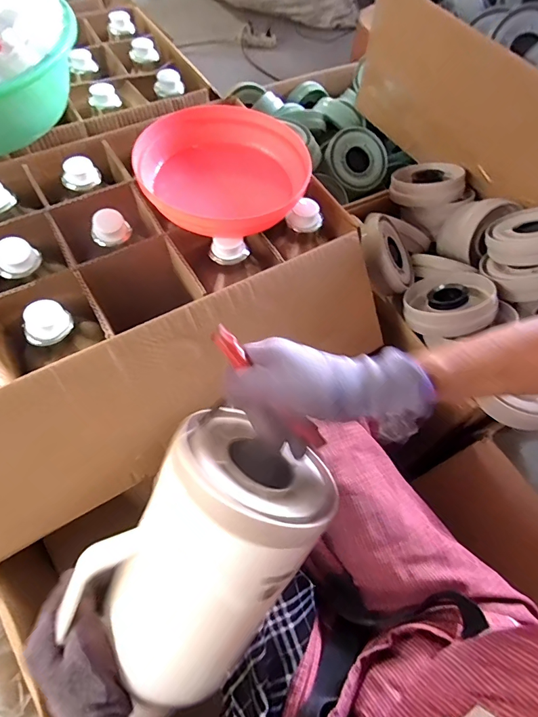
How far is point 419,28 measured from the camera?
78.2 centimetres

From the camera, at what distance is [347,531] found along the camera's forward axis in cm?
44.7

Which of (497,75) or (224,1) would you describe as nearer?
(497,75)

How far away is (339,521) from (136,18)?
107.1 centimetres

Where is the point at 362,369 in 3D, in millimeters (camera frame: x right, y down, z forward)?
(68, 8, 300)

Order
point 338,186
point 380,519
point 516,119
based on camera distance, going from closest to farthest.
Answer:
point 380,519 → point 516,119 → point 338,186

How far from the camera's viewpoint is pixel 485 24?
0.829 metres

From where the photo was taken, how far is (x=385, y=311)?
2.309 ft

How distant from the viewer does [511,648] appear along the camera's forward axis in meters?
0.283

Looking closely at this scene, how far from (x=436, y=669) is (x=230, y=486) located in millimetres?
229

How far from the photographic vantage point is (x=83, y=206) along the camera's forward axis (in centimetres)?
58.5

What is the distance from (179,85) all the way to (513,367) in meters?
0.756

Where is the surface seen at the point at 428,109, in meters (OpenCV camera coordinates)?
(0.328, -0.513, 0.850)

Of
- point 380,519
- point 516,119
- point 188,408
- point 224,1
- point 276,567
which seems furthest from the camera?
point 224,1

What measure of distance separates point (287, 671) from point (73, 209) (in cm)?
62.1

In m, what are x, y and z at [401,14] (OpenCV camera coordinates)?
(0.258, -0.670, 0.804)

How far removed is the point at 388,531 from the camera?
0.448 meters

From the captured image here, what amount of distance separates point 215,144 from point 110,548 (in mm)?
565

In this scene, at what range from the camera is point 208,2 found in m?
2.186

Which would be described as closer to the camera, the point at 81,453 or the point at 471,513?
the point at 81,453

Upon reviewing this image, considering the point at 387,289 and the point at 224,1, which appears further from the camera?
the point at 224,1

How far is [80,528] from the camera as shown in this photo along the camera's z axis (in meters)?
0.607

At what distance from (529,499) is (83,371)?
630 mm
